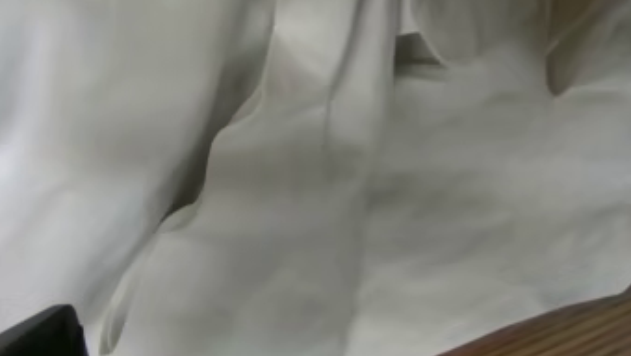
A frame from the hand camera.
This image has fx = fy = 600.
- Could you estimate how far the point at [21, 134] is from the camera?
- Roughly 6.3 inches
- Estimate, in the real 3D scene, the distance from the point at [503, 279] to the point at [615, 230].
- Roughly 1.8 inches
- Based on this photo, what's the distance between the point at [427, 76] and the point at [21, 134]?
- Roughly 4.4 inches
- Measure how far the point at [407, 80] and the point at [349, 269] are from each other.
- Roughly 2.5 inches
